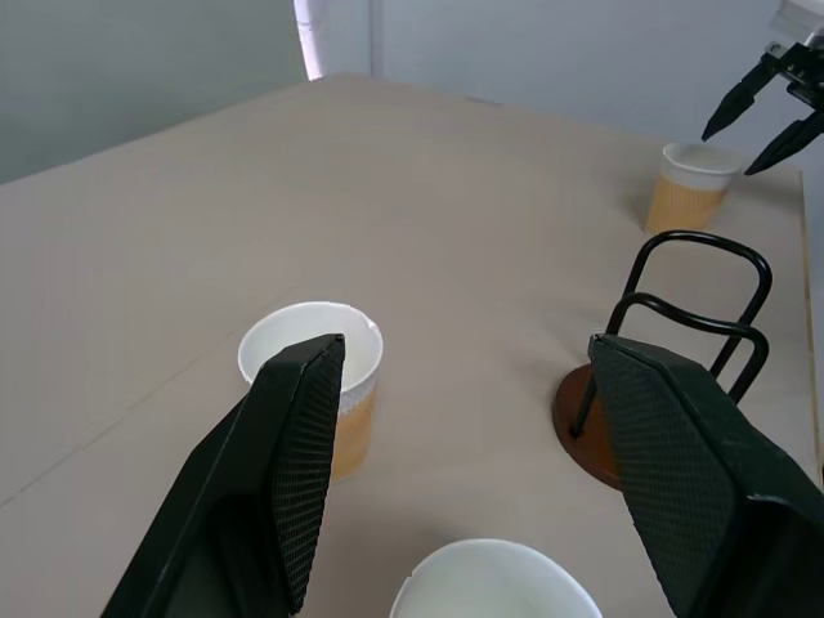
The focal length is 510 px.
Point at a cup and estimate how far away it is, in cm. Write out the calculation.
Position in the image: (697, 174)
Opposite edges: (656, 184), (721, 199)
Apparent span = sqrt((721 - 656)^2 + (199 - 184)^2) = 67 px
Real span: about 5.8 cm
Distance from the camera = focal length * real span / apparent span = 510 * 5.8 / 67 = 44.1 cm
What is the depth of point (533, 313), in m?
0.402
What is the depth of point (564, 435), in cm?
30.1
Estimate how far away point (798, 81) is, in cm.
39.3
